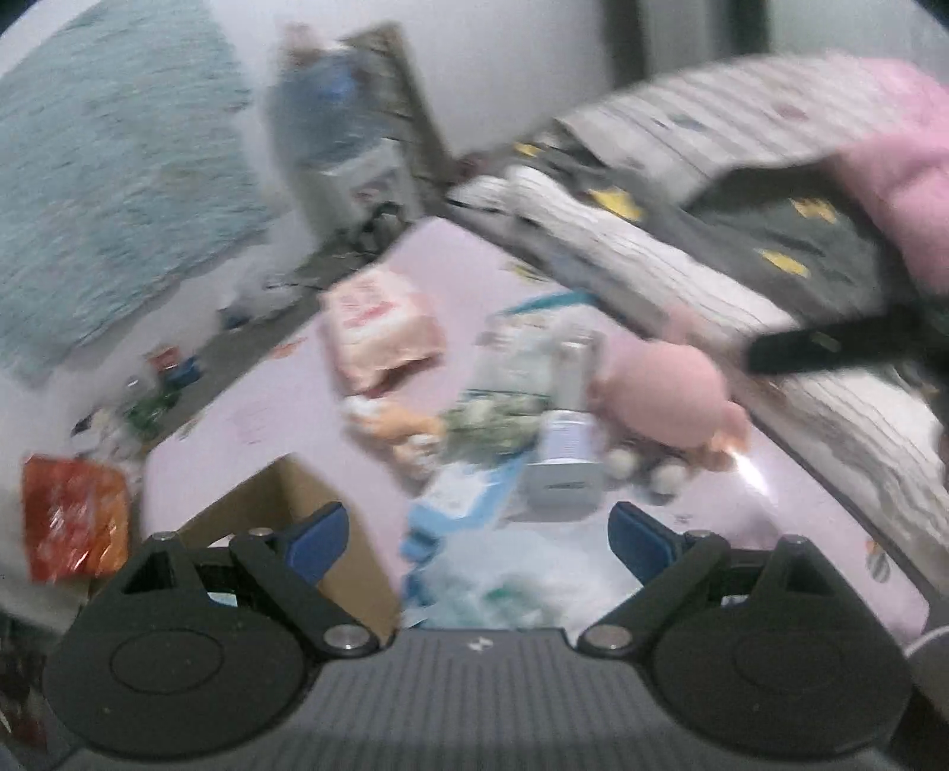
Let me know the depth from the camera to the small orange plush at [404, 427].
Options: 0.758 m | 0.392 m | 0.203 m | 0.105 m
0.392 m

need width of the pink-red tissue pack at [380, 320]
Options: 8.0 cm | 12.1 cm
12.1 cm

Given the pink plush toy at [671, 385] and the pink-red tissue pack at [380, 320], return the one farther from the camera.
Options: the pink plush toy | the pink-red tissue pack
the pink-red tissue pack

